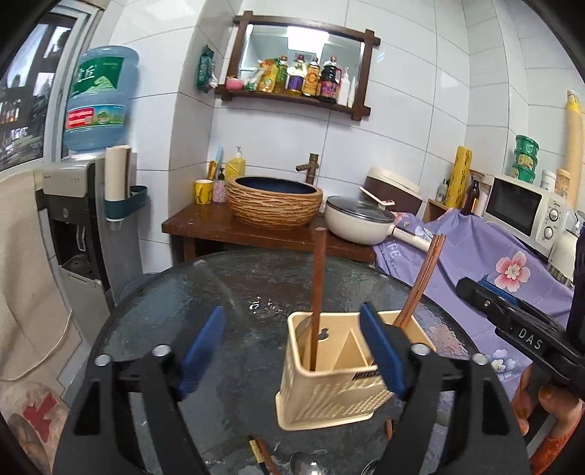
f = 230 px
* **the point at (262, 432) vs the point at (412, 262) farther:** The point at (412, 262)
* **the point at (182, 160) vs the point at (196, 173) farther:** The point at (196, 173)
* **the point at (384, 296) vs the point at (313, 177) farther:** The point at (313, 177)
* **depth to the point at (235, 130):** 101 centimeters
* **Euclidean distance the point at (384, 296) to the point at (182, 160):** 88 centimeters
